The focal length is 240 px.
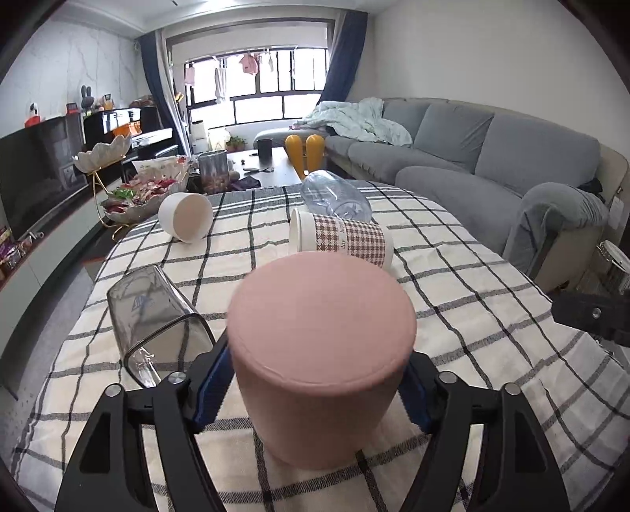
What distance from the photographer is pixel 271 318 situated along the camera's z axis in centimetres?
7.1

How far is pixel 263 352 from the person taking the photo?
2.45 inches

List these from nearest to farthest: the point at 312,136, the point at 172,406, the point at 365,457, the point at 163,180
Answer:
the point at 172,406 < the point at 365,457 < the point at 163,180 < the point at 312,136

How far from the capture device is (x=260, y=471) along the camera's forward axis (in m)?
0.101

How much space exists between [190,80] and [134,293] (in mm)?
4407

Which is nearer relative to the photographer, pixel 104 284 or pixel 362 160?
pixel 104 284

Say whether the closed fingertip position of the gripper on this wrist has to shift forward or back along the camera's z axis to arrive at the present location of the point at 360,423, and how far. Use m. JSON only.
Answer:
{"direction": "back", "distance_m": 0.057}

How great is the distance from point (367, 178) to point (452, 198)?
797 millimetres

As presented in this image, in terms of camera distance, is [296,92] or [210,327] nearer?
[210,327]

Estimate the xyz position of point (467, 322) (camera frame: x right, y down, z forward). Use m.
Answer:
(0.145, 0.051, 0.188)

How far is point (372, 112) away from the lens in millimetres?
2102

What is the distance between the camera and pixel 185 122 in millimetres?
3336

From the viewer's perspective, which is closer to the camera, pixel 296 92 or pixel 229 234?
pixel 229 234

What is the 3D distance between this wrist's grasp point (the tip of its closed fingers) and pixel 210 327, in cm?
11.1

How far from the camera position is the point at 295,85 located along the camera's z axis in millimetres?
3600

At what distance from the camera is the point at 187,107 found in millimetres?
3317

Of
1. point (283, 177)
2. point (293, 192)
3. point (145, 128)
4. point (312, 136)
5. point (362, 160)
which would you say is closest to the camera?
point (293, 192)

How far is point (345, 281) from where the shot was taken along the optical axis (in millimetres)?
82

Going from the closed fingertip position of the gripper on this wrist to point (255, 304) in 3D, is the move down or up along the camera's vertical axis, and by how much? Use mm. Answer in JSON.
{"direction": "up", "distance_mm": 23}

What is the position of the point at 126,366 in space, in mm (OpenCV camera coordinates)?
(-111, 60, 104)

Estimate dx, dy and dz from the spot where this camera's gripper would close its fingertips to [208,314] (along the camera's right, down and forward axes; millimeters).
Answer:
(-95, 8, 75)

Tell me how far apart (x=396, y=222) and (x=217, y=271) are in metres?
0.259

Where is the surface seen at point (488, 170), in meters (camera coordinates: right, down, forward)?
(1.012, -0.555, 1.032)

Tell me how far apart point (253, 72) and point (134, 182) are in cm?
355.7

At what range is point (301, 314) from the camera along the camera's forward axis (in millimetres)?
72

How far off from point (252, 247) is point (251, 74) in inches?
158.91

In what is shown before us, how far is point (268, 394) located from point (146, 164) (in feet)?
2.746
